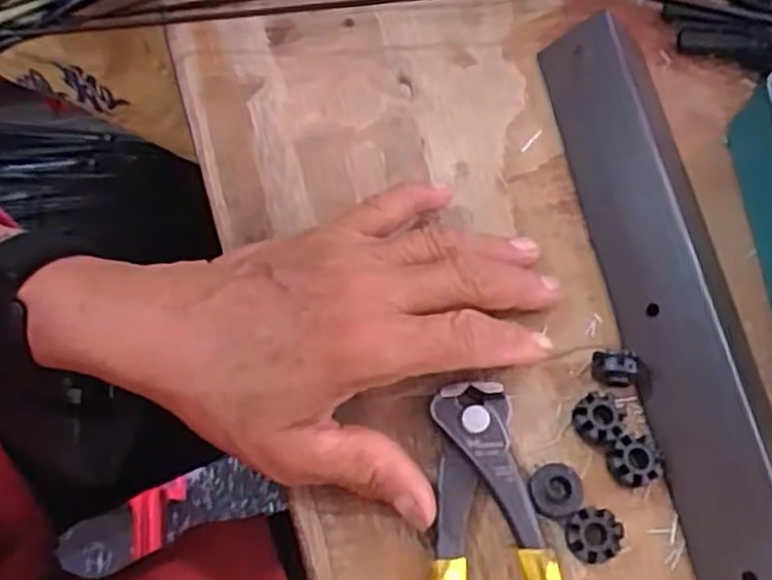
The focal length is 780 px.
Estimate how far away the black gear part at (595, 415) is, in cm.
29.8
